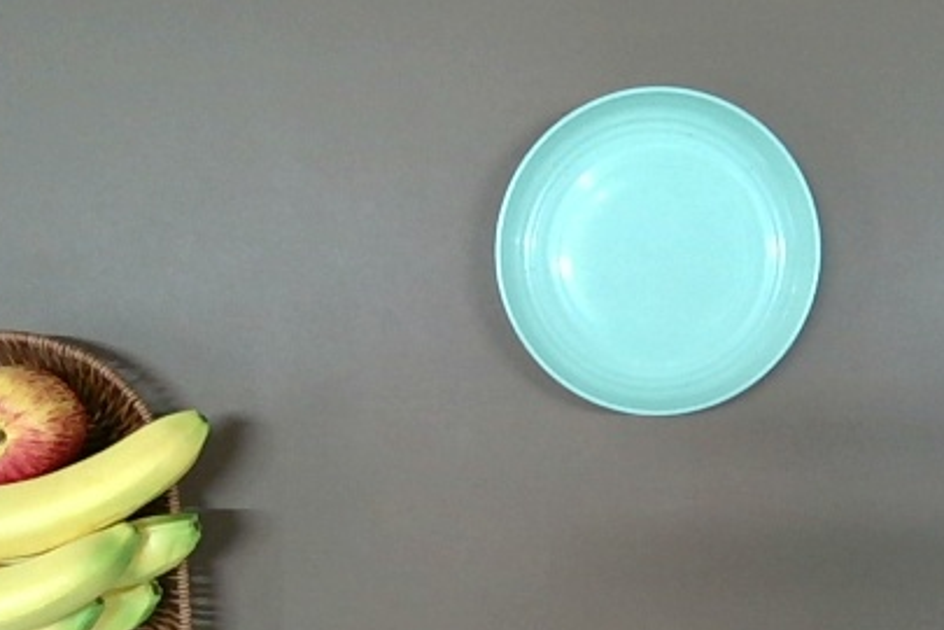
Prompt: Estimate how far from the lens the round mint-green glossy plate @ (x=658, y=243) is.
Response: 57cm

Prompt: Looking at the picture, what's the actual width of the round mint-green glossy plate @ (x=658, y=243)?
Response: 20cm

